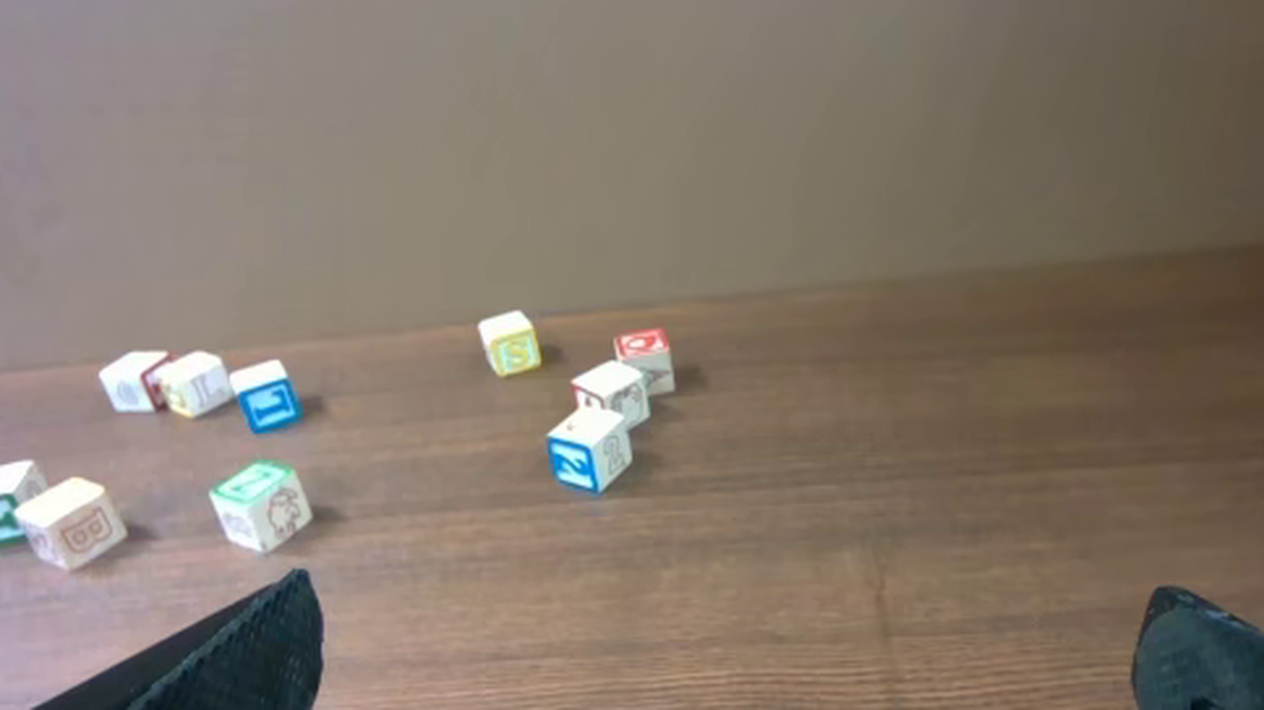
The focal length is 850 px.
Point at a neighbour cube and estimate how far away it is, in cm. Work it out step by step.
Location: (588, 439)
Endpoints: (590, 408), (590, 492)
Span in pixels = 492 - 408 = 84 px
True span ~ 4.3 cm
Depth = focal length * true span / span in pixels = 850 * 4.3 / 84 = 43.5 cm
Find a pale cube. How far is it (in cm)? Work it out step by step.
Location: (71, 523)
Endpoints: (53, 489), (91, 560)
Span in pixels = sqrt((91 - 53)**2 + (560 - 489)**2) = 81 px
True span ~ 4.1 cm
Depth = focal length * true span / span in pixels = 850 * 4.1 / 81 = 43.0 cm
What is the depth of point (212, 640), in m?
0.076
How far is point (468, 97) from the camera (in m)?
0.577
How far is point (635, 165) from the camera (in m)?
0.603
